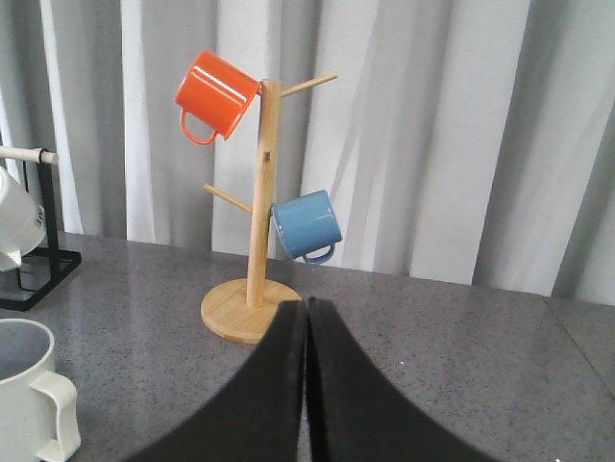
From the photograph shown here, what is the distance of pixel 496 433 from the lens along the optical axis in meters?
0.462

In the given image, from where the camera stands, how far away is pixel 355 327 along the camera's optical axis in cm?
59.7

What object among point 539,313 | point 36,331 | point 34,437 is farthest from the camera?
point 539,313

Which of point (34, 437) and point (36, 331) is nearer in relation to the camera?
point (34, 437)

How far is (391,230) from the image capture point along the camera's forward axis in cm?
72.3

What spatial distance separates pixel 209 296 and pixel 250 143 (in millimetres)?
217

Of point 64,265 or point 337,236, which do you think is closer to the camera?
point 337,236

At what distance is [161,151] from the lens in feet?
2.297

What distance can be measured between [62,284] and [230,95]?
343mm

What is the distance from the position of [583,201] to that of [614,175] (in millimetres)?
51

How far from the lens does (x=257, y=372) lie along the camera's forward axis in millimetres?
80

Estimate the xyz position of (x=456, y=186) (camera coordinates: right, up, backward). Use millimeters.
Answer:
(215, 47, -668)

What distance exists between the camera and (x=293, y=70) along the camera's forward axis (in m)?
0.651

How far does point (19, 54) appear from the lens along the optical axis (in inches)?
26.67

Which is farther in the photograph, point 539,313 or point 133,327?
point 539,313

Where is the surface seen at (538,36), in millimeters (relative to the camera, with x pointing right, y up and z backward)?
(295, 231, -601)

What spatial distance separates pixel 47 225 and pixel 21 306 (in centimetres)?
10.4

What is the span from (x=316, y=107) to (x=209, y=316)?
0.310 meters

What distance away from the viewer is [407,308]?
25.51 inches

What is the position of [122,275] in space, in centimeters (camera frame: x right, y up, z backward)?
(-24.9, -7.6, -65.1)

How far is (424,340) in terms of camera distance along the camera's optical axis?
1.929 ft

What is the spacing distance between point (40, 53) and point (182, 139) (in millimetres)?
224

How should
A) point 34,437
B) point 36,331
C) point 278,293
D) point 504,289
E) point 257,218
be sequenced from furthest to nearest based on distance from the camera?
point 504,289 > point 278,293 > point 257,218 > point 36,331 > point 34,437
